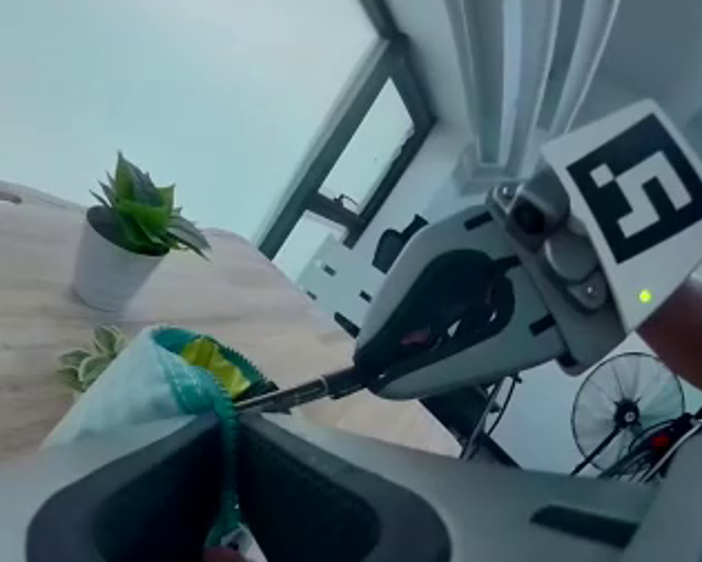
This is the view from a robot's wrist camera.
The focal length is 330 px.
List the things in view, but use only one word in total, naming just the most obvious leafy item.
plant

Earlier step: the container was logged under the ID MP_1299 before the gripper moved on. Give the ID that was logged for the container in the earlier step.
MP_1299

The pen near 304,393 or the spot at 315,246: which one is nearer the camera?
the pen near 304,393

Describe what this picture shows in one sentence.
Two grippers work at a teal zippered pouch on a wooden table, one holding a thin dark pen-like item at its opening, with potted plants nearby and a window and fan in the background.

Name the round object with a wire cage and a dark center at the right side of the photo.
a fan

